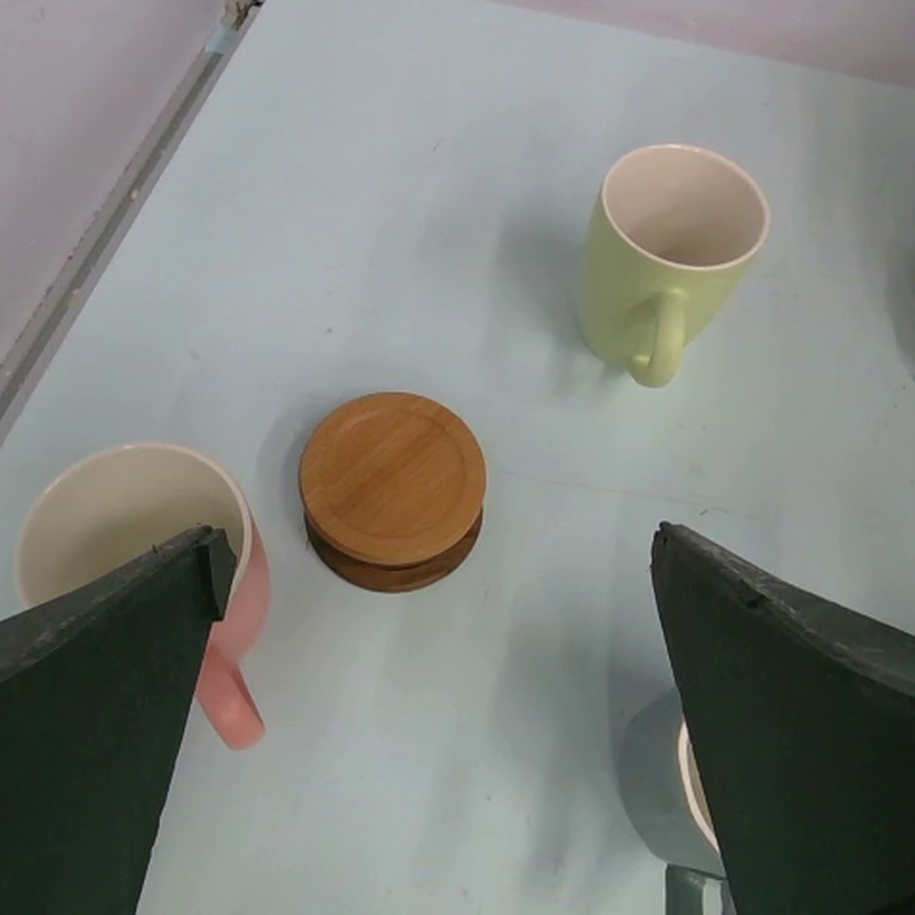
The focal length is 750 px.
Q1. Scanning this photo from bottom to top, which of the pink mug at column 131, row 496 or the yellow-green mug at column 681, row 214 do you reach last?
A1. The yellow-green mug

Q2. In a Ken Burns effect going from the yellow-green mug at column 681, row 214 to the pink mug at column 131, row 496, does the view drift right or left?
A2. Left

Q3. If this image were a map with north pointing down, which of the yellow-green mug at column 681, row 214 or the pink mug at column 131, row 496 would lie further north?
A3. The pink mug

